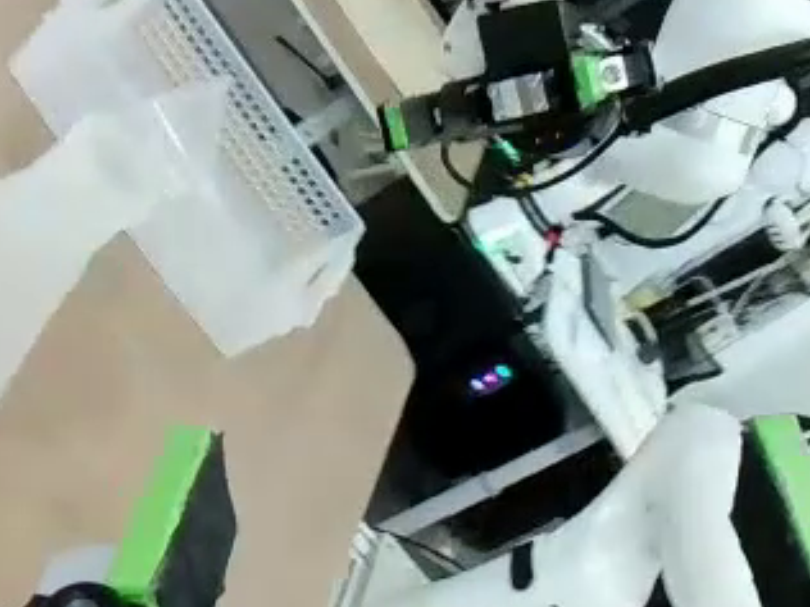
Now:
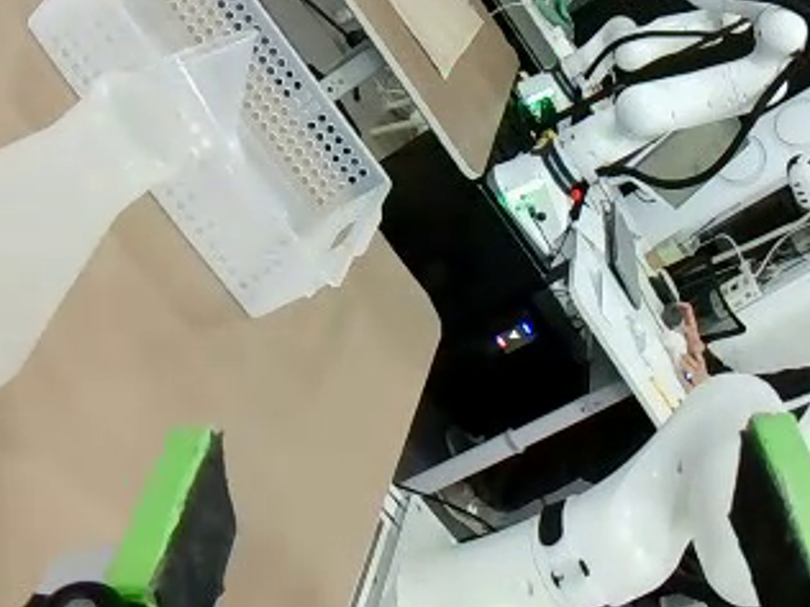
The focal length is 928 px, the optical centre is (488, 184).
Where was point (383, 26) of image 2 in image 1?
[361, 71]
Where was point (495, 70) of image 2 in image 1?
hidden
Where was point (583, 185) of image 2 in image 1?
[558, 228]
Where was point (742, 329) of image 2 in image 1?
[719, 371]
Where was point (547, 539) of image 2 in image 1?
[518, 579]
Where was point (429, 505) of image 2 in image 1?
[401, 546]
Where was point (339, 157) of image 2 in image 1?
[312, 200]
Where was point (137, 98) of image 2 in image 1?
[112, 141]
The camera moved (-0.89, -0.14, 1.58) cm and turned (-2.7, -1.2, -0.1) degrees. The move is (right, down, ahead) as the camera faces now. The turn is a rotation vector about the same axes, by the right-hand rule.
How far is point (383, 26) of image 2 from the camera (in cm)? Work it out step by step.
Same point in image 1: (361, 71)
Lens distortion: small
Corrected for the turn = (361, 71) rotated by (2.7, 1.2, 0.1) degrees = (380, 26)
Parallax in x = 380 - 383 = -3 px, too small to triangulate
Estimated depth ≈ 177.0 cm
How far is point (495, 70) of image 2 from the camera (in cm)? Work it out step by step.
Same point in image 1: hidden, so can't triangulate
Estimated depth ≈ 234.9 cm
